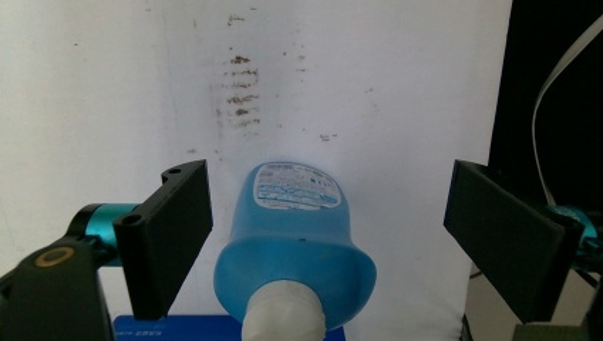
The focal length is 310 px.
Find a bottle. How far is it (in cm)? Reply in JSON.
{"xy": [293, 274], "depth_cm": 13.5}
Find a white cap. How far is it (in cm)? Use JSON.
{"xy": [285, 316], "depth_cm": 11.8}
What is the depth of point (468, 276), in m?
0.341
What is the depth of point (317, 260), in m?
0.143
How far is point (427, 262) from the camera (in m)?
0.333
